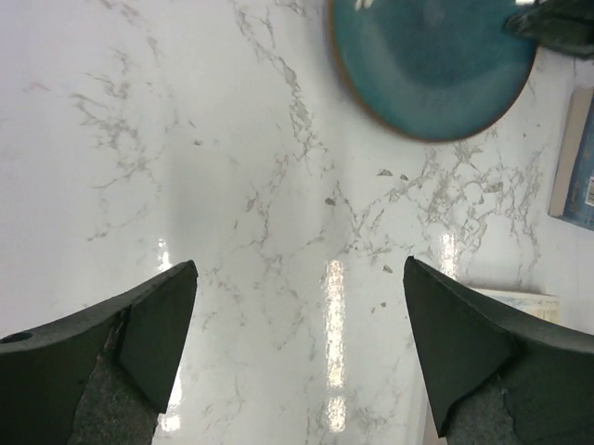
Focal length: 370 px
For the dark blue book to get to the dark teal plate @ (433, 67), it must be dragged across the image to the left.
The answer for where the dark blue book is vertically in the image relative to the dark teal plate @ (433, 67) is down.
